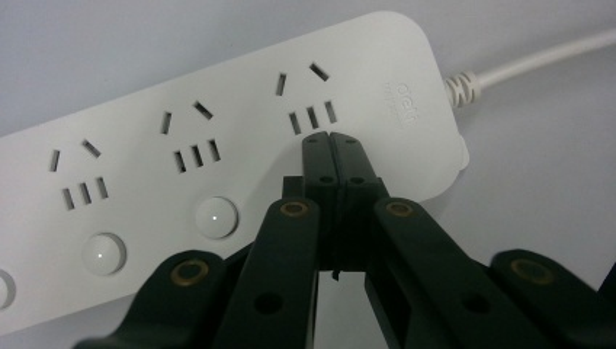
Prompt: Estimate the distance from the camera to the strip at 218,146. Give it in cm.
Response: 10.9 cm.

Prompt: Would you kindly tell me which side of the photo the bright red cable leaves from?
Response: The cable is actually white rather than red, and it leaves on the right side.

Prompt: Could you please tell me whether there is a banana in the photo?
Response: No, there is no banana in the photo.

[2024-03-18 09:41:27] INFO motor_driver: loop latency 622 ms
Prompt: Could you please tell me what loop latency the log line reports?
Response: 622 ms

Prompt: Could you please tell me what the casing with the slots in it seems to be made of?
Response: It seems to be made of smooth plastic.

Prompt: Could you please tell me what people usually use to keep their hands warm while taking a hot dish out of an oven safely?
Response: Oven mitts

